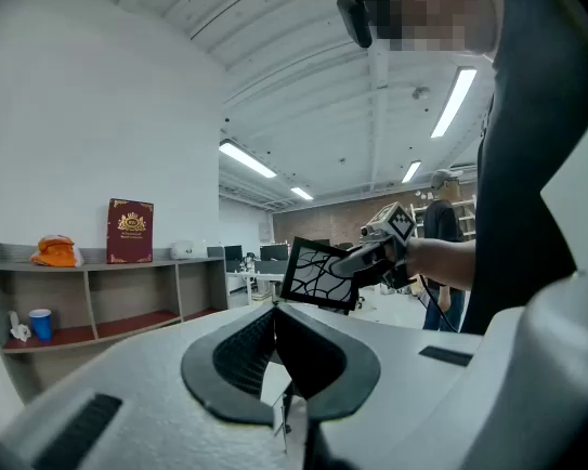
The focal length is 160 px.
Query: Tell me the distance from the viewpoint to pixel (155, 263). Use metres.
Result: Maybe 0.440 metres.
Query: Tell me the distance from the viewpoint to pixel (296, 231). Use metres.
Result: Maybe 5.243 metres.
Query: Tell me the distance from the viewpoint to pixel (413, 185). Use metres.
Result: Maybe 4.295 metres.
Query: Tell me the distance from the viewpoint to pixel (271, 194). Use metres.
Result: Maybe 4.515 metres.
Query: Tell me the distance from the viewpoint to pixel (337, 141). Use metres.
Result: Maybe 2.548 metres.
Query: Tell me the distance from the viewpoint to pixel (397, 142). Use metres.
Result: Maybe 2.634 metres.
